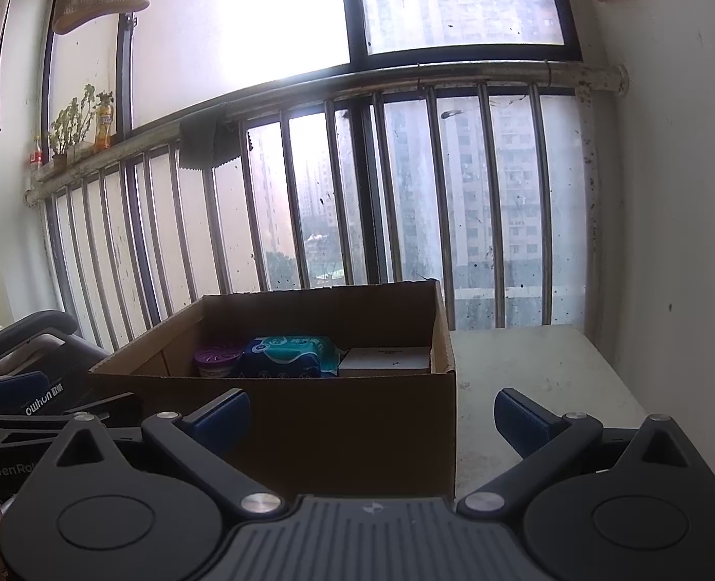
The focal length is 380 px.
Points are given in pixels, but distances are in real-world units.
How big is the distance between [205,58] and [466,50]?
0.801m

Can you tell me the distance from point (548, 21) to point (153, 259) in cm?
136.5

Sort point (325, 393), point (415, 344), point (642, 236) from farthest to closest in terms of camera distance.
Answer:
point (642, 236) → point (415, 344) → point (325, 393)

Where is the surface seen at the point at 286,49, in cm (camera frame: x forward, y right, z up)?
(94.6, -21.6, 70.3)

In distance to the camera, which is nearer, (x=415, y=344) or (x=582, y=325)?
(x=415, y=344)

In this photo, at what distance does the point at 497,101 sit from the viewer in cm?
81.1

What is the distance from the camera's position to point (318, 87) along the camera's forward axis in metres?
0.846

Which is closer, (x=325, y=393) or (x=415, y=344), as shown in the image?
(x=325, y=393)

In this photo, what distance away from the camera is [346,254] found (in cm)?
96.0

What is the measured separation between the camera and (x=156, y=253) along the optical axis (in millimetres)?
1061

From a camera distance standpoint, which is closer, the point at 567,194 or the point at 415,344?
the point at 415,344

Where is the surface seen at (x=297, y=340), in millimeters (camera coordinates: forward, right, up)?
(435, -70, -57)

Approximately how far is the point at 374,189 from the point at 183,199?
55.3cm

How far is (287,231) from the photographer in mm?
988

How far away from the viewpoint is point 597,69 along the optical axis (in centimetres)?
69.5

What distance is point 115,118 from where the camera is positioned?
1087 millimetres

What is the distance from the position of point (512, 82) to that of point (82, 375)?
1080 millimetres

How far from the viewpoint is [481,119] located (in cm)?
81.2

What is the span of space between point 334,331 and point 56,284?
145.1cm

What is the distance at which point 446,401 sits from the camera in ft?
0.745

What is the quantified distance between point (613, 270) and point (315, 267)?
32.52 inches

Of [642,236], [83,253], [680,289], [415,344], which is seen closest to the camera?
[415,344]

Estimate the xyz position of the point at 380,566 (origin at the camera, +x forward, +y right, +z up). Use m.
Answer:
(0.039, 0.002, -0.035)
